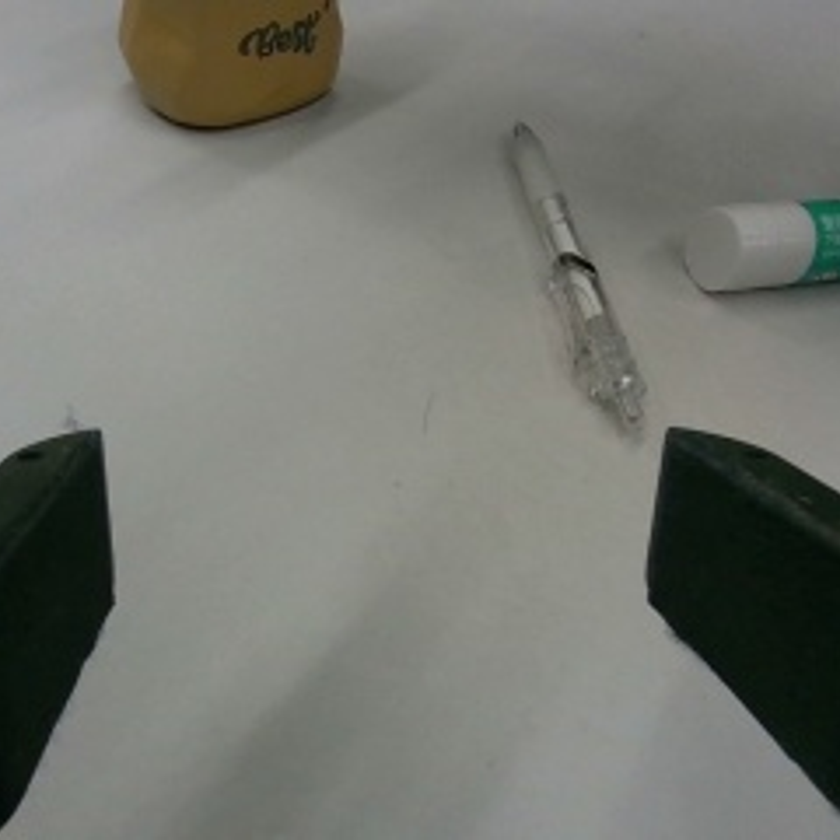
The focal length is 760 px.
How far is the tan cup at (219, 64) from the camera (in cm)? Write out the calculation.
Actual span ~ 7.8 cm
Edges: (131, 64), (337, 64)
Span in pixels = 337 - 131 = 206 px
Distance from the camera = focal length * actual span / span in pixels = 760 * 7.8 / 206 = 28.8 cm
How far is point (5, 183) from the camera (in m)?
0.259
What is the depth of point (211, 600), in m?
0.164
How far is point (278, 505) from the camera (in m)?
0.181
